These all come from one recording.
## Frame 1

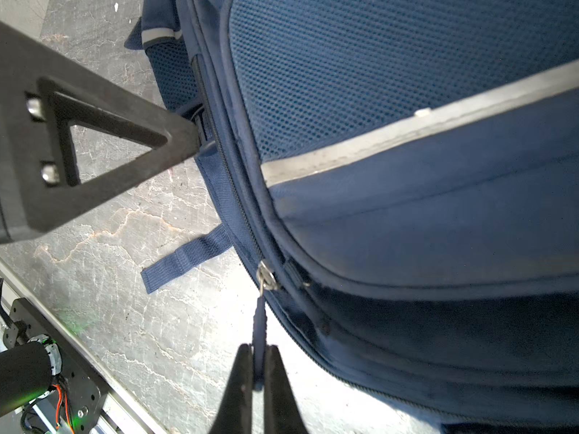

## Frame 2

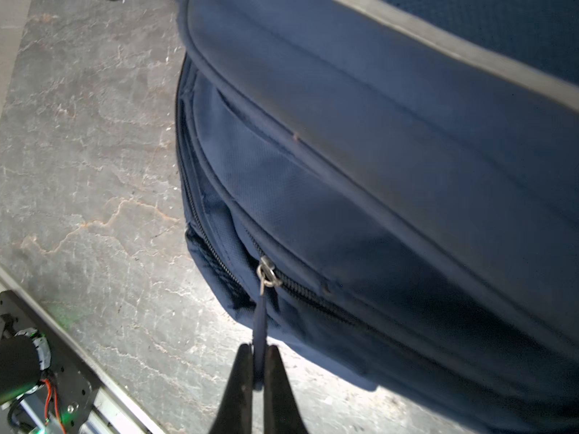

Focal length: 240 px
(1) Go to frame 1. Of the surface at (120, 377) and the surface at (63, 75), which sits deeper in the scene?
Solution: The surface at (120, 377).
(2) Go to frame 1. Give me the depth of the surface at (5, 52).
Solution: 7.1cm.
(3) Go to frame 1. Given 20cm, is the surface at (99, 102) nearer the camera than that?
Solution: Yes.
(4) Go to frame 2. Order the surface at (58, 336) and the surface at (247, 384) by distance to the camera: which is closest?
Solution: The surface at (247, 384).
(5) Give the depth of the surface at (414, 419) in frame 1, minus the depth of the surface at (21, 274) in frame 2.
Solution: -10.1cm.
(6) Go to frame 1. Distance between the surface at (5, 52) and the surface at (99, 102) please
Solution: 2.9cm.
